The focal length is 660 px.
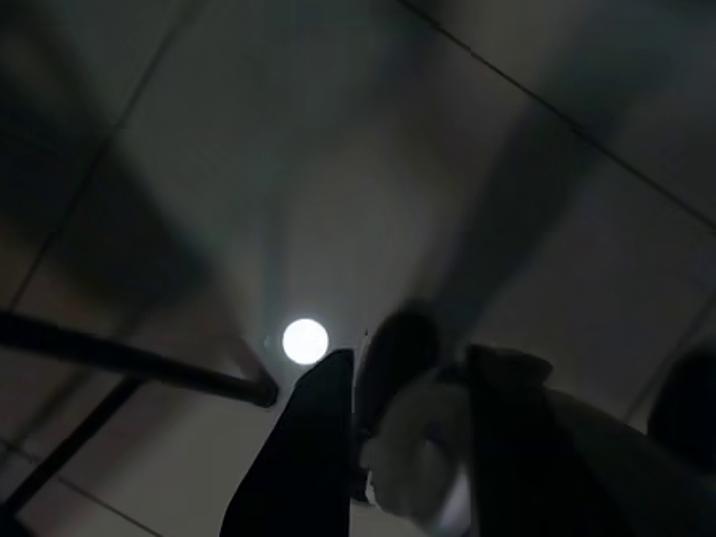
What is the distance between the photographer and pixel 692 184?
60.6 cm

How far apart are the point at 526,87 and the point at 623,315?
0.755ft

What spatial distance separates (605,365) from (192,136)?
44.3cm

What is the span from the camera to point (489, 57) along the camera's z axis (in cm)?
60.1

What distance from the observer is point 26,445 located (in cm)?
63.4

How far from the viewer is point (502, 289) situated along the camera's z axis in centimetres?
61.5

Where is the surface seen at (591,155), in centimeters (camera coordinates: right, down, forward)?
(21.5, -10.4, 60.6)

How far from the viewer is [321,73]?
1.999 ft

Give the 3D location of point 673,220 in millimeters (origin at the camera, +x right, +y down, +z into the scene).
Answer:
(296, -45, 609)

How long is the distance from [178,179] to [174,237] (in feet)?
0.177

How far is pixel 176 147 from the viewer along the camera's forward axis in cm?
62.0

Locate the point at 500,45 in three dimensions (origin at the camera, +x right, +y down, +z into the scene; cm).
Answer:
(12.9, -20.0, 59.9)

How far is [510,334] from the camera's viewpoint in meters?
0.615

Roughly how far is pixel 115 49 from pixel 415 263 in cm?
33.9

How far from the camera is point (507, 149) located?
60.7 centimetres

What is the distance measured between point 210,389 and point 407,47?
0.348 m

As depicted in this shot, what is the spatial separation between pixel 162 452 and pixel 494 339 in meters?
0.337

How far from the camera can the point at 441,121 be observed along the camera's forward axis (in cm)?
60.7
